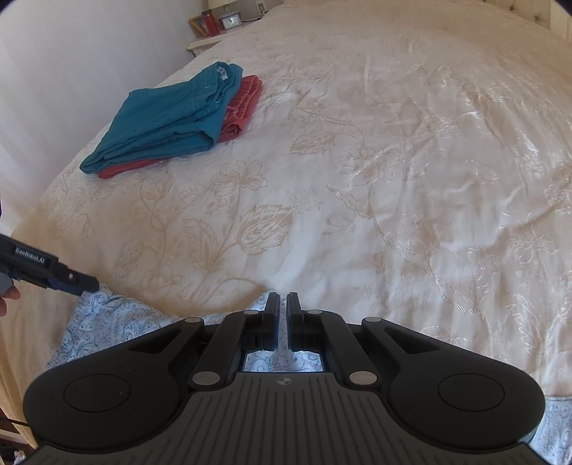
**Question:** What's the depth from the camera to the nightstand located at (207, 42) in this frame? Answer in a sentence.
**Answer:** The range from the camera to the nightstand located at (207, 42) is 1.225 meters.

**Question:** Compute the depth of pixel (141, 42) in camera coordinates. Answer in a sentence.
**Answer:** The photo places pixel (141, 42) at a depth of 1.017 meters.

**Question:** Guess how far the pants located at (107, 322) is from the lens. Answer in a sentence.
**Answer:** From the look of it, the pants located at (107, 322) are 0.238 meters from the camera.

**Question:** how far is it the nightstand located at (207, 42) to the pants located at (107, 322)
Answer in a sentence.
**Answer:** The real-world distance between the nightstand located at (207, 42) and the pants located at (107, 322) is approximately 1.630 meters.

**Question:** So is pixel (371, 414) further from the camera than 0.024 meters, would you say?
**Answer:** yes

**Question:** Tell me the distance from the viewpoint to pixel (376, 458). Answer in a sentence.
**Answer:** Pixel (376, 458) appears at a camera distance of 0.033 meters.

